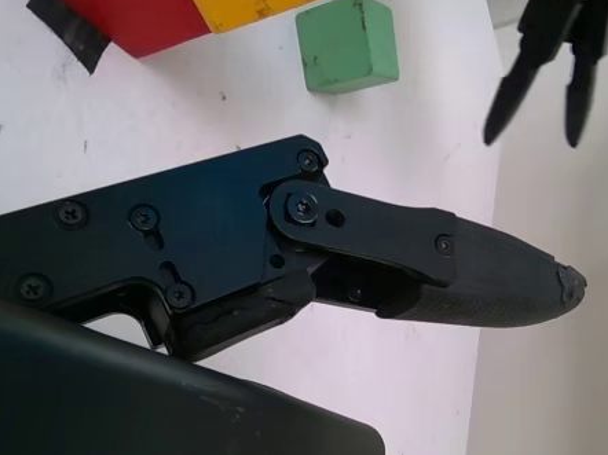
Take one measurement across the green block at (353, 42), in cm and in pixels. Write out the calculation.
Actual size ~ 6.2 cm
Opposite edges: (302, 52), (394, 35)
Size in the image = sqrt((394 - 302)**2 + (52 - 35)**2) = 94 px
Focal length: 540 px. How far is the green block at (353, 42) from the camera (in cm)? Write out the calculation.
Distance = focal length * actual size / size in the image = 540 * 6.2 / 94 = 35.6 cm
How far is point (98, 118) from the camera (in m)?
0.214
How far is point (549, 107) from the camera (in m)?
1.316
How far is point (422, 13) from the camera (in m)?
0.574
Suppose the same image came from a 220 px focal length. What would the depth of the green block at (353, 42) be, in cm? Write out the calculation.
Distance = focal length * actual size / size in the image = 220 * 6.2 / 94 = 14.5 cm
